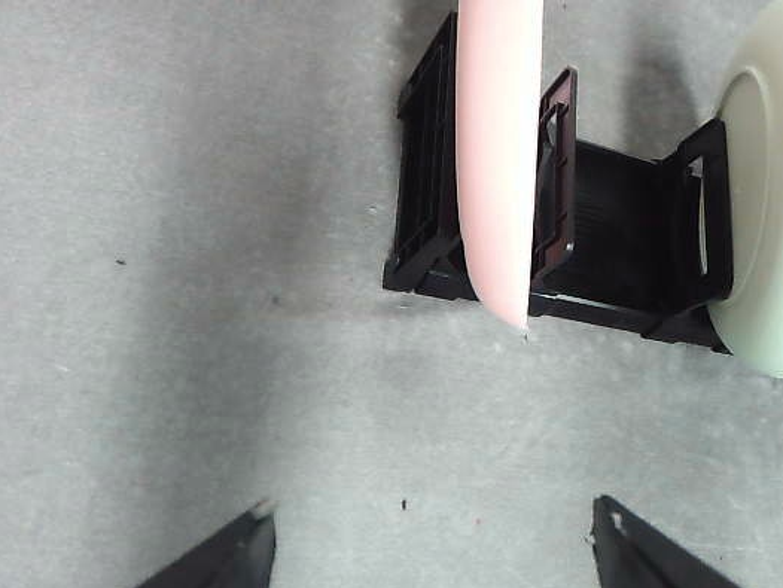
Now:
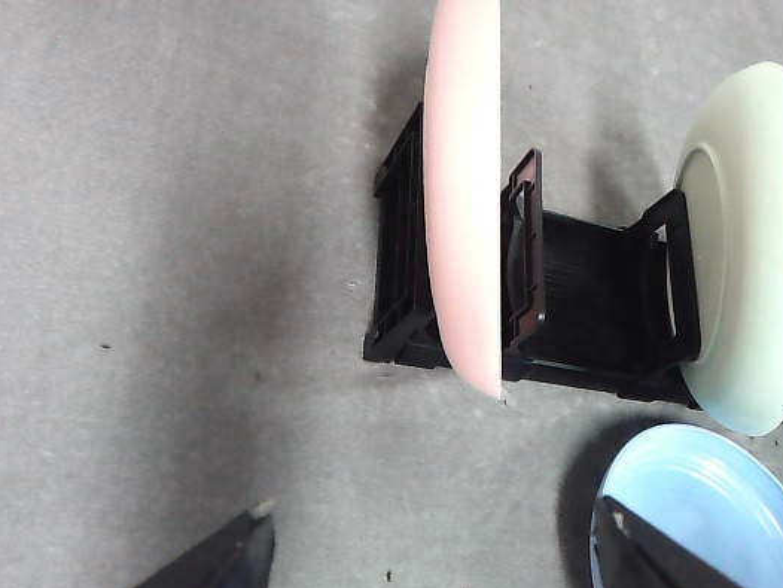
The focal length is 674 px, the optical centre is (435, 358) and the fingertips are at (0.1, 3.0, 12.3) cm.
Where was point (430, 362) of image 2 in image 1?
[452, 293]
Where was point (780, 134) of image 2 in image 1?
out of view
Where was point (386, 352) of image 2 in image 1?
[406, 280]
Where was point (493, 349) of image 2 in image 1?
[519, 281]
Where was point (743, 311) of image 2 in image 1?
out of view
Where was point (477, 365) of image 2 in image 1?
[501, 298]
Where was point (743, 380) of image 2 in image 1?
[776, 320]
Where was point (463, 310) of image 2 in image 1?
[490, 239]
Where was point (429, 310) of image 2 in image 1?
[453, 238]
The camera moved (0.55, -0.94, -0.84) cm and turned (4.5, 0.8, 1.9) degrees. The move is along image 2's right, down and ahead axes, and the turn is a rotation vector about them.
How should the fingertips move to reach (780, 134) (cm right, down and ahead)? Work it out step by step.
Same point in image 1: out of view, so can't triangulate
Depth: about 29.6 cm
Right of the camera: about 15.0 cm
Down from the camera: about -9.7 cm
From the fingertips = (right, down, depth) - fingertips = (15.0, -9.7, 29.6) - (0.1, 3.0, 12.3) = (14.9, -12.7, 17.3) cm
Would closing now pinch that exact spot? no
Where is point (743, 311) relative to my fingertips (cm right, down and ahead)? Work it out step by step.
Same point in image 1: out of view, so can't triangulate
Depth: about 31.2 cm
Right of the camera = (x - centre x) * depth / focal length = (743 - 435) * 31.2 / 674 = 14.3 cm
Down from the camera = (y - centre y) * depth / focal length = (311 - 358) * 31.2 / 674 = -2.2 cm
From the fingertips = (right, down, depth) - fingertips = (14.3, -2.2, 31.2) - (0.1, 3.0, 12.3) = (14.2, -5.2, 18.9) cm
Would closing now pinch that exact spot? no
